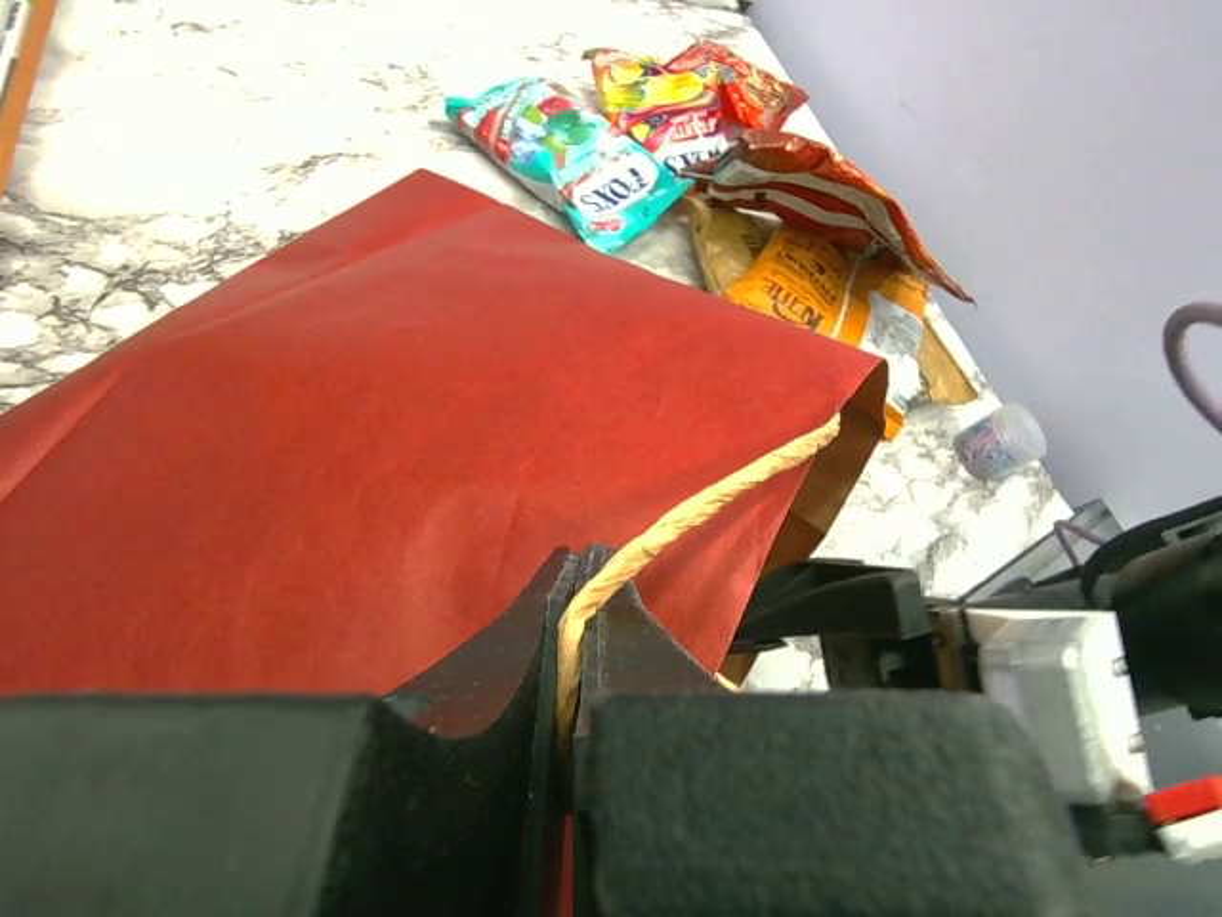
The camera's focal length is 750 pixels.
<question>what is distance between the orange chip bag at (791, 176) and the teal packet at (587, 170)
Use millimetres. Reply in plain English.</question>
<answer>Straight line: 156 mm.</answer>
<question>distance from camera to the yellow packet at (850, 297)? Use millimetres. Reply in plain English.</question>
<answer>About 613 mm from the camera.</answer>
<question>please estimate depth for the orange chip bag at (791, 176)
Use millimetres. Reply in plain English.</question>
<answer>It's about 537 mm away.</answer>
<question>real length of the teal packet at (587, 170)? Use millimetres. Reply in plain English.</question>
<answer>It measures roughly 158 mm.</answer>
